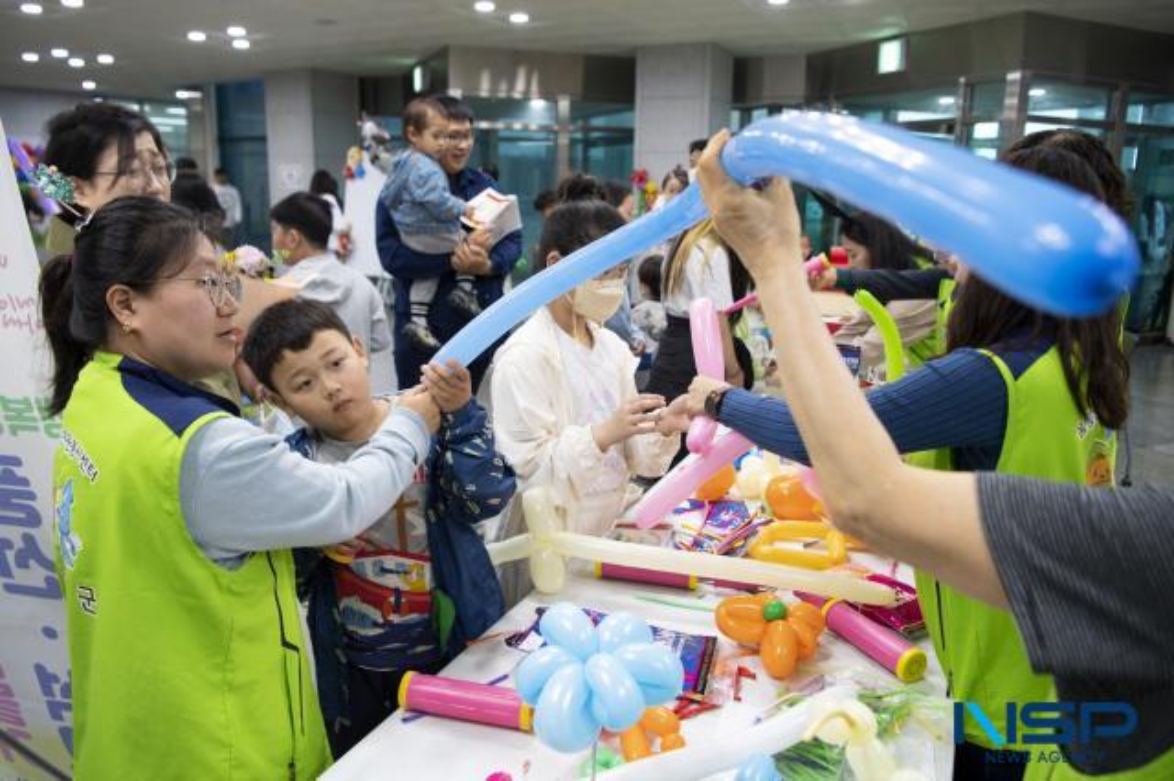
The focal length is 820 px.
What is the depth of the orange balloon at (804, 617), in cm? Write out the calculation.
Edge pixels: (789, 617), (824, 617)
True size ≈ 6.5 cm
Size in pixels = 824 − 789 = 35 px
Distance from the camera = focal length × true size ÷ size in pixels = 820 × 6.5 ÷ 35 = 152.3 cm
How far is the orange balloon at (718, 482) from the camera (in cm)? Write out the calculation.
Edge pixels: (697, 499), (735, 468)
True size ≈ 13.4 cm
Size in pixels = √((735 − 697)² + (499 − 468)²) = 49 px
Distance from the camera = focal length × true size ÷ size in pixels = 820 × 13.4 ÷ 49 = 224.2 cm
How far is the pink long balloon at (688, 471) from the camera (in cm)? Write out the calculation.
Edge pixels: (632, 522), (740, 435)
True size ≈ 29.1 cm
Size in pixels = √((740 − 632)² + (522 − 435)²) = 139 px
Distance from the camera = focal length × true size ÷ size in pixels = 820 × 29.1 ÷ 139 = 171.7 cm
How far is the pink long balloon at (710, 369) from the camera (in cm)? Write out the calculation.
Edge pixels: (708, 299), (704, 452)
True size ≈ 32.6 cm
Size in pixels = √((708 − 704)² + (452 − 299)²) = 153 px
Distance from the camera = focal length × true size ÷ size in pixels = 820 × 32.6 ÷ 153 = 174.7 cm
